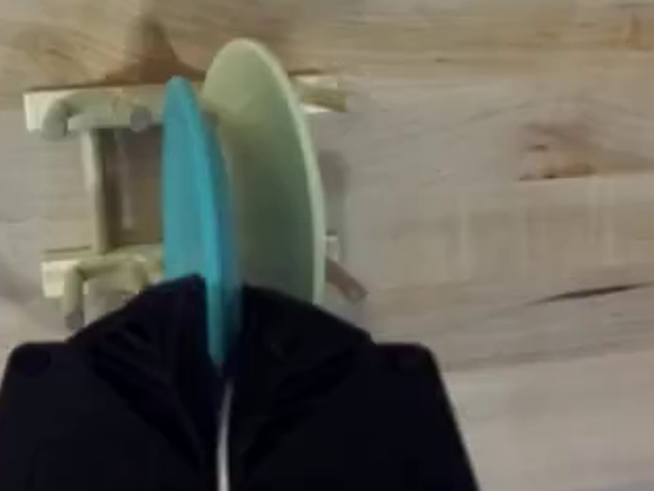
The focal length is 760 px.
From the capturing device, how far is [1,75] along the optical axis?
28.5cm

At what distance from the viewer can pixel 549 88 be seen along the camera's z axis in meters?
0.360

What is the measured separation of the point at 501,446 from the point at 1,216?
26.9cm

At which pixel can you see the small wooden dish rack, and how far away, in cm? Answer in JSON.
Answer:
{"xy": [98, 191], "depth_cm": 30.1}

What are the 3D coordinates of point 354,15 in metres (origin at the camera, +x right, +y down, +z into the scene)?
(0.011, -0.097, 0.325)

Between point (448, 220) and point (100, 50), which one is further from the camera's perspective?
point (448, 220)

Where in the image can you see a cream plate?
(272, 170)

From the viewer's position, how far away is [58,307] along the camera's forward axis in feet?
1.025

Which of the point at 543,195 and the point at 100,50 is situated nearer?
the point at 100,50

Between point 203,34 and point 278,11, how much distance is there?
0.033m

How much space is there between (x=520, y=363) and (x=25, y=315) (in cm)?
23.8

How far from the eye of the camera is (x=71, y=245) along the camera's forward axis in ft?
1.014

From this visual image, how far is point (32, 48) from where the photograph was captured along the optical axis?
0.287 m

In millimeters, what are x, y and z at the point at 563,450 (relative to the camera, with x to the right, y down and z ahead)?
(120, 106, 412)

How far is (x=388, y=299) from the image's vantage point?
1.185ft

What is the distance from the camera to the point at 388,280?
0.359m

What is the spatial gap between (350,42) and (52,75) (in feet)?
0.412

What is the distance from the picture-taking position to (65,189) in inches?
11.93

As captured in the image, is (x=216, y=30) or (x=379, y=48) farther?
(x=379, y=48)
